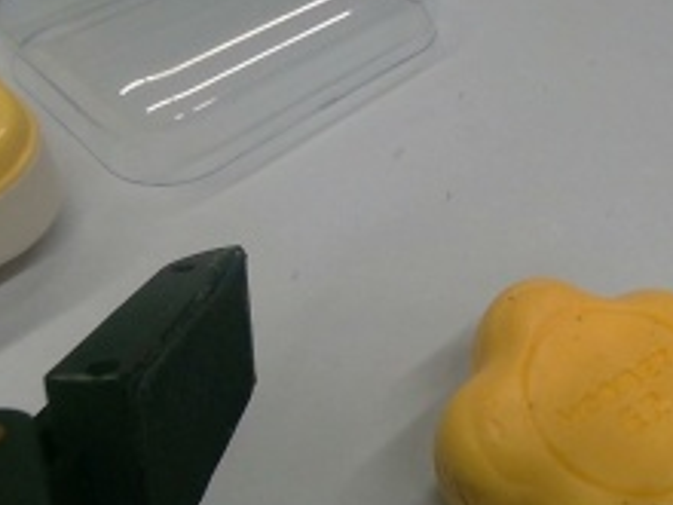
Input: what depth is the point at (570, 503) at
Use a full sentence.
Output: From the viewpoint of this photo, the point at (570, 503) is 108 mm away.
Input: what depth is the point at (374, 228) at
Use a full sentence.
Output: From the viewpoint of this photo, the point at (374, 228) is 186 mm away.
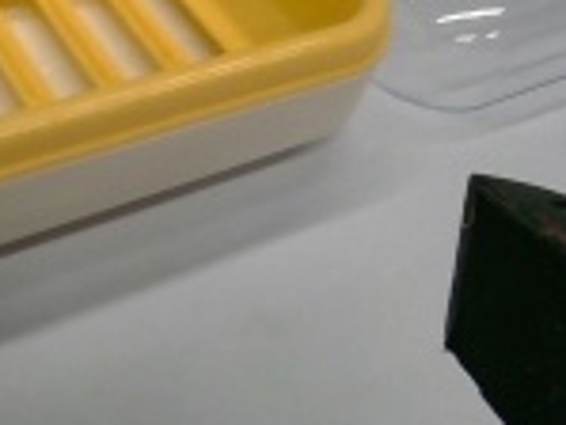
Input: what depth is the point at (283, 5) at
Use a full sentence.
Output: From the viewpoint of this photo, the point at (283, 5) is 200 mm away.
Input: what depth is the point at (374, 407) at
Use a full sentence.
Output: From the viewpoint of this photo, the point at (374, 407) is 161 mm away.
